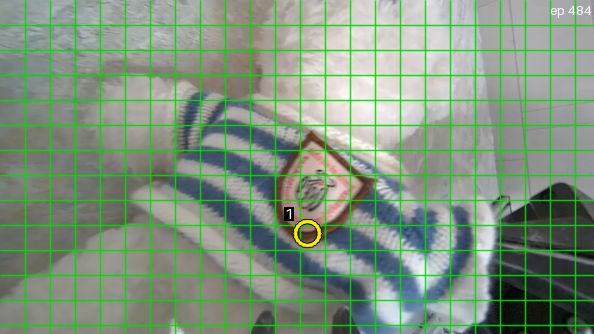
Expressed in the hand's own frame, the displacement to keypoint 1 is 0.3 cm right, 1.7 cm up and 2.3 cm forward.
